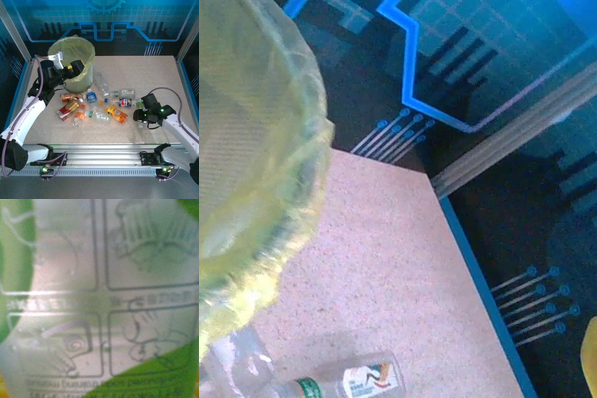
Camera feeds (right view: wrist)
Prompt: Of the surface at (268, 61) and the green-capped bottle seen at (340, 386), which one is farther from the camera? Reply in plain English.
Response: It's the green-capped bottle seen at (340, 386).

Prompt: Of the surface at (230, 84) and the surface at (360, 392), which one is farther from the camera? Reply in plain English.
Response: It's the surface at (360, 392).

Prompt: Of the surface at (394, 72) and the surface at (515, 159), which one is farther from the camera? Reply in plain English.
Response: It's the surface at (515, 159).

